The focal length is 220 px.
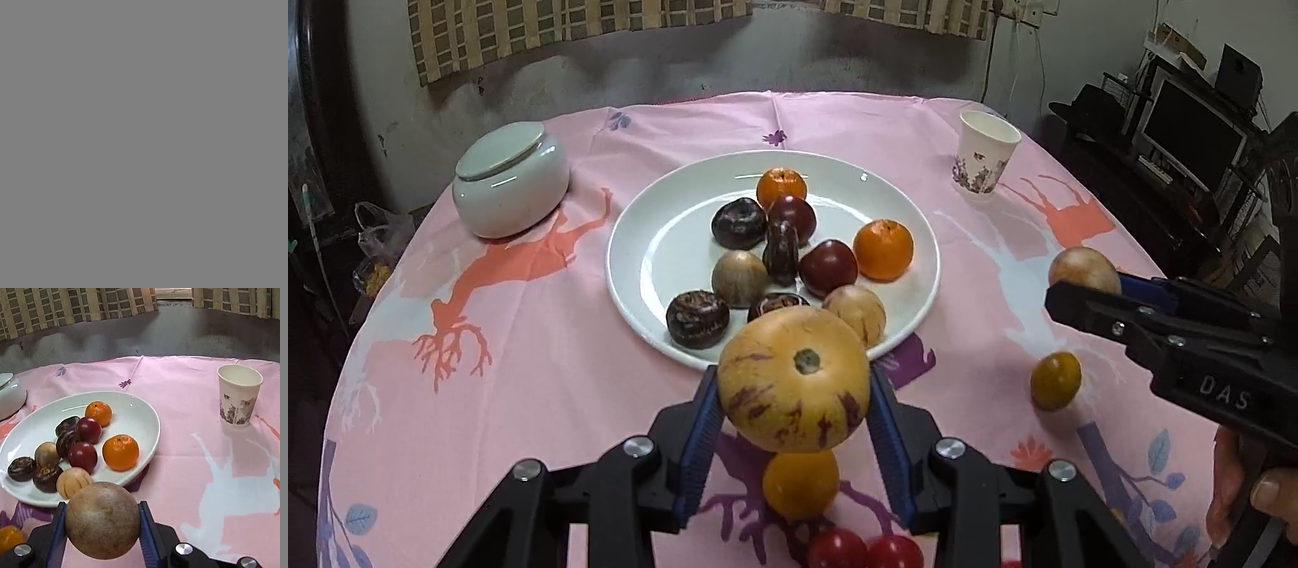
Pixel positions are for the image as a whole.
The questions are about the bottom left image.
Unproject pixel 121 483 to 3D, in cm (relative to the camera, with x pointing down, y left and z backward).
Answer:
(5.9, 1.9, -22.8)

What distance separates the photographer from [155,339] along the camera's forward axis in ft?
3.184

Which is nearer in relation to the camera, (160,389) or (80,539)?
(80,539)

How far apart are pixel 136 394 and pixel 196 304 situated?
0.560 m

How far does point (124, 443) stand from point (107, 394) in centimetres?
16.5

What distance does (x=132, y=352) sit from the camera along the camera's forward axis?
3.380ft

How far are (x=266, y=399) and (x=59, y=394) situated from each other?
44.0cm

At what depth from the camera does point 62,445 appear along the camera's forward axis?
283 millimetres

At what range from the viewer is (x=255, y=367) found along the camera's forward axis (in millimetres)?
477

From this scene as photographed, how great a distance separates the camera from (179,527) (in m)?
0.215

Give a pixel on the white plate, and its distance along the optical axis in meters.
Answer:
(143,418), 0.348 meters

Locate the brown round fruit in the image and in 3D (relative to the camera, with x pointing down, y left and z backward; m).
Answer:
[102,520], at (0.042, 0.016, -0.094)

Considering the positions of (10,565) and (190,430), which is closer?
(10,565)

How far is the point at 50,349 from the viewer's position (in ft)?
3.492

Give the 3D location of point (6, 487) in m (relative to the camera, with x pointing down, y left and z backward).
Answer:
(0.073, 0.169, -0.235)

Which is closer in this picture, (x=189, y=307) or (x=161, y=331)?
(x=189, y=307)

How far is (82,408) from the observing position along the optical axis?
0.400m

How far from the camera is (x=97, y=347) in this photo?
1.034 metres

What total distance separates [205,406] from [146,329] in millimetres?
707
